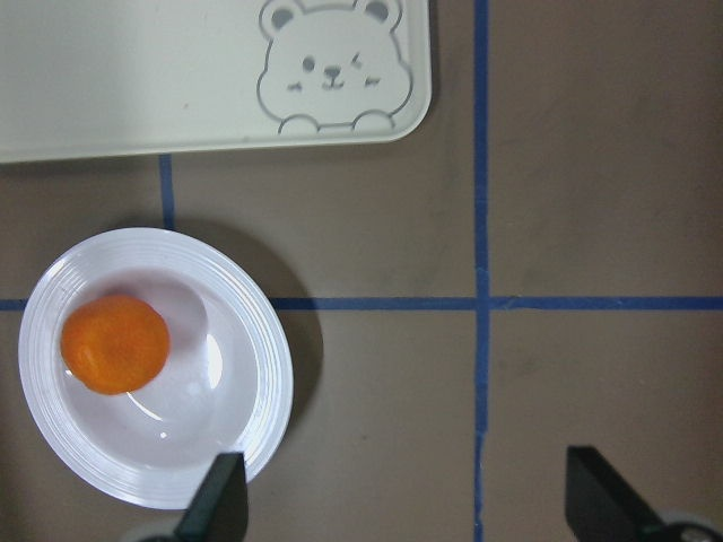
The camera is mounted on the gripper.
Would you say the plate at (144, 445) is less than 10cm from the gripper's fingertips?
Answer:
no
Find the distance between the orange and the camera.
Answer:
36.4cm
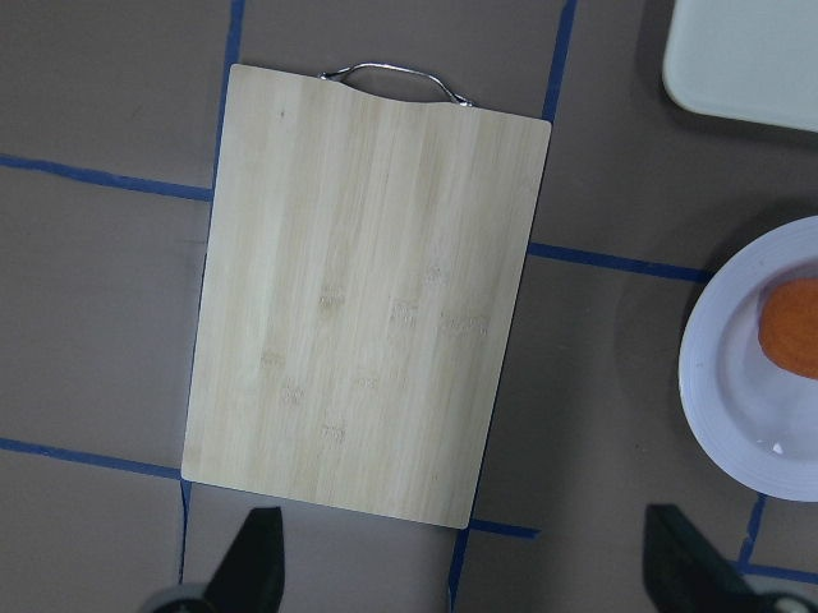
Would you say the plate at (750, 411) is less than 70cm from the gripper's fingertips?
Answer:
yes
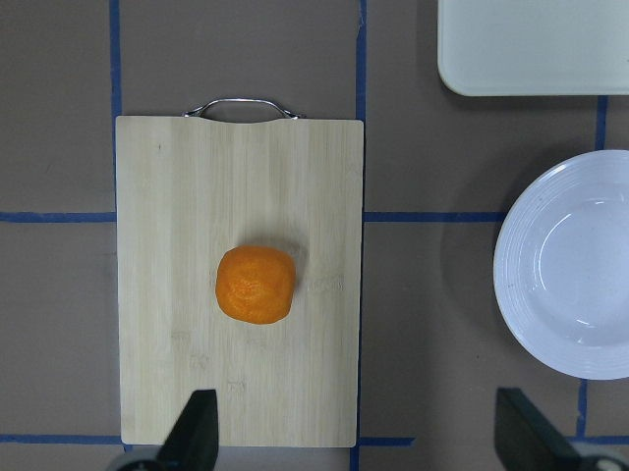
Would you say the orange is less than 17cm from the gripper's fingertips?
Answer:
no
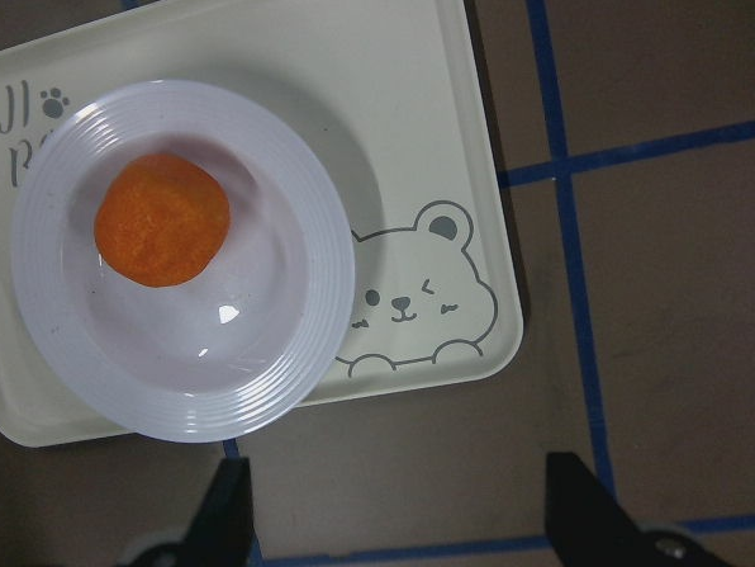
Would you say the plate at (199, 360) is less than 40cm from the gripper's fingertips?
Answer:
yes
